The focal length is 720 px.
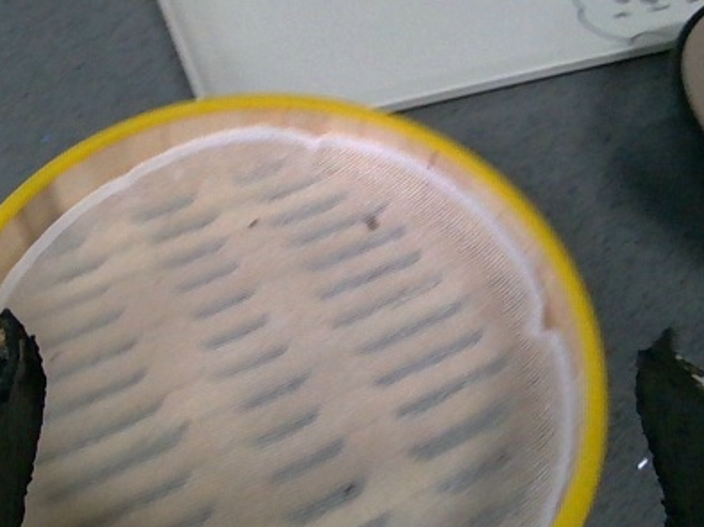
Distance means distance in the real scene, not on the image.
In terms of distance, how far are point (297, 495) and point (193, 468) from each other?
0.117 ft

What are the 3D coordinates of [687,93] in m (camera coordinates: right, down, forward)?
(0.154, -0.079, 0.343)

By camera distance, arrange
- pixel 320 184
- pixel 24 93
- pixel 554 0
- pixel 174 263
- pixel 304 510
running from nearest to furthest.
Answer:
1. pixel 304 510
2. pixel 174 263
3. pixel 320 184
4. pixel 24 93
5. pixel 554 0

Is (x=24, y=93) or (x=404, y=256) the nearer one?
(x=404, y=256)

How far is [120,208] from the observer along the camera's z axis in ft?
0.961

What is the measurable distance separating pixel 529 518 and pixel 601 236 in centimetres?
16.9

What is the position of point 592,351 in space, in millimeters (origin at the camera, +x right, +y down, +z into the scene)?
(78, 28, 246)

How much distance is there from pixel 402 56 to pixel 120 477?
28.8cm

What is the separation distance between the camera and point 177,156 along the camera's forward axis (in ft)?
0.987

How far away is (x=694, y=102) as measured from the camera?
340 mm

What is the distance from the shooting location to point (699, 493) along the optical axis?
0.307 ft

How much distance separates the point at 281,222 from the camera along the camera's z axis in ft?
1.004

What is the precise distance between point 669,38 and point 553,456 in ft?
1.048

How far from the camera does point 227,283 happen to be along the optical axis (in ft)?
0.935

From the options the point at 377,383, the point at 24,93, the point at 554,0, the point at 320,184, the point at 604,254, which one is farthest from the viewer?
the point at 554,0

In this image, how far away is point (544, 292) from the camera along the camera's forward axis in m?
0.271

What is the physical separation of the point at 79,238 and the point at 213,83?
0.144m

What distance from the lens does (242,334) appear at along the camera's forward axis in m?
0.272

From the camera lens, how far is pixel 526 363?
0.265 metres

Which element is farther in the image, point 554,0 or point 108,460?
point 554,0

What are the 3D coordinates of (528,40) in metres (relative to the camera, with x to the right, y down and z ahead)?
(0.106, -0.136, 0.439)

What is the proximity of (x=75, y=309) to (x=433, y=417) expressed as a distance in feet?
0.458

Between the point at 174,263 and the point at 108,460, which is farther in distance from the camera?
the point at 174,263
